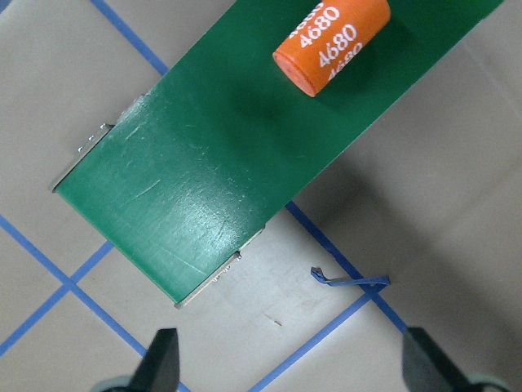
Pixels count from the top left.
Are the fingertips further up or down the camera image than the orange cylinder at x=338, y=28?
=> down
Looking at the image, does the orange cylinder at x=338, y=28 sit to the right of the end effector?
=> yes
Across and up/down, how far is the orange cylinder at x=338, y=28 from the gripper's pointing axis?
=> right 4.0 cm, up 16.5 cm
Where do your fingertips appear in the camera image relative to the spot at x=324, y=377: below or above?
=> above
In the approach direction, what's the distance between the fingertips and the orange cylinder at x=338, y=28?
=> 12.3 cm
